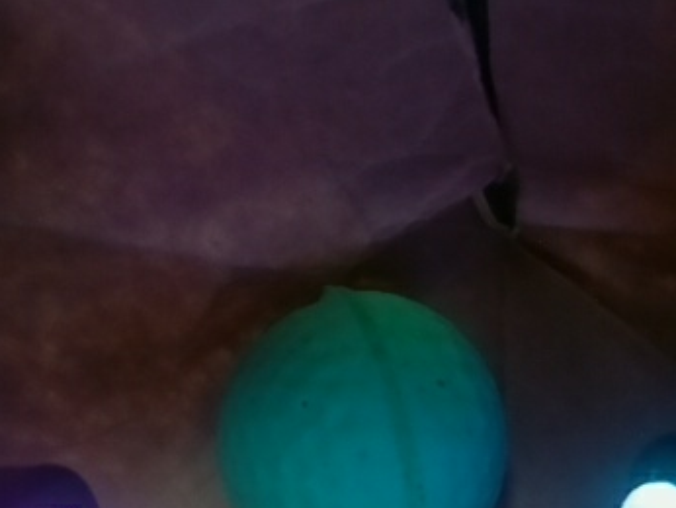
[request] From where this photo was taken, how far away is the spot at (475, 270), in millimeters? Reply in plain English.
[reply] Measured from the camera, the spot at (475, 270) is 111 millimeters away.
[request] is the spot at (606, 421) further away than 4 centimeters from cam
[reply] Yes
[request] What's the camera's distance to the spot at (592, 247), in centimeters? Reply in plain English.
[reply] Along the camera's viewing axis, the spot at (592, 247) is 10.4 centimeters out.
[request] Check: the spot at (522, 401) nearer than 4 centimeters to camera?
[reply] No
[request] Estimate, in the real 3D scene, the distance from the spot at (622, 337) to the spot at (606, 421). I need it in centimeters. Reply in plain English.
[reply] The direct distance between the spot at (622, 337) and the spot at (606, 421) works out to 1.4 centimeters.
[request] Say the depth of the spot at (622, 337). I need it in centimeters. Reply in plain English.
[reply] Looking through the camera, the spot at (622, 337) is about 10.1 centimeters away.
